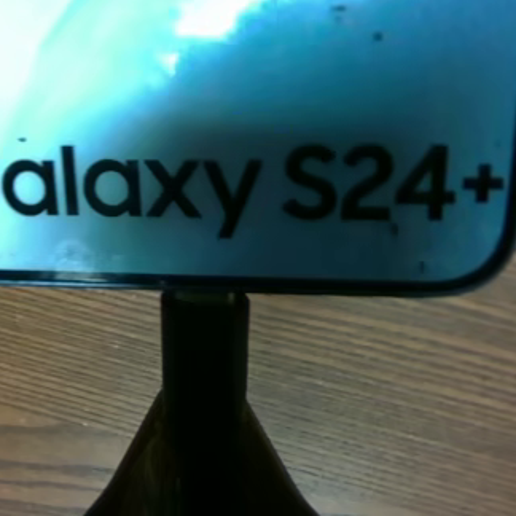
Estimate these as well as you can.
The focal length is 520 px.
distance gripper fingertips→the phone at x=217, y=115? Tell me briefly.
5.9 cm away.

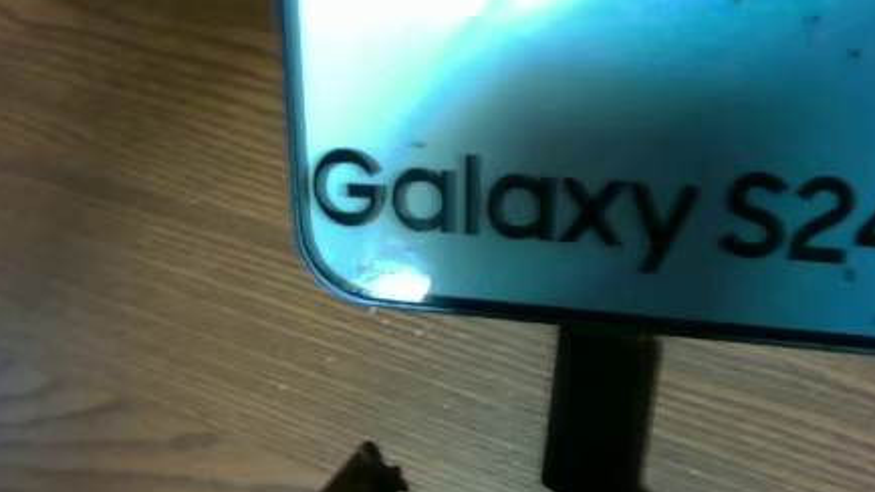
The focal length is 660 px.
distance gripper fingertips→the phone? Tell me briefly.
6.1 cm away.

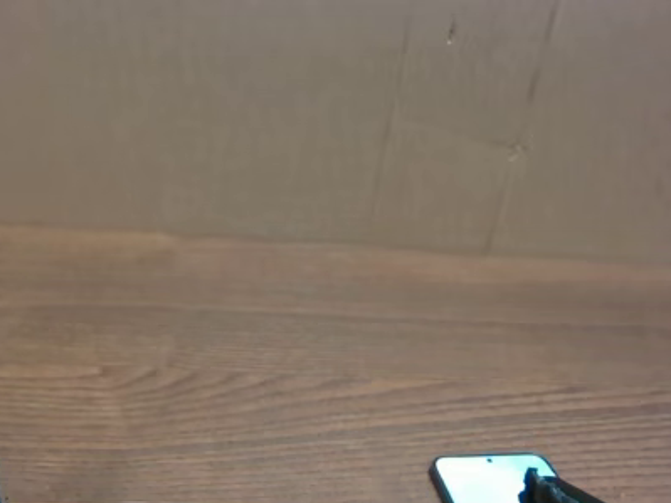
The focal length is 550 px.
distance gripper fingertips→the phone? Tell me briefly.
27.0 cm away.

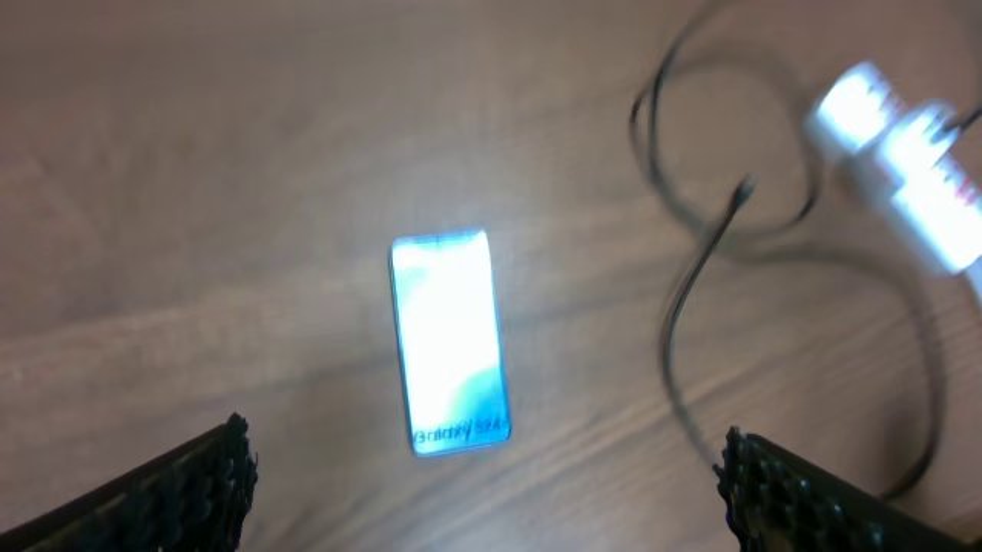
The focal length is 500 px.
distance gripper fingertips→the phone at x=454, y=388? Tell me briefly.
28.4 cm away.

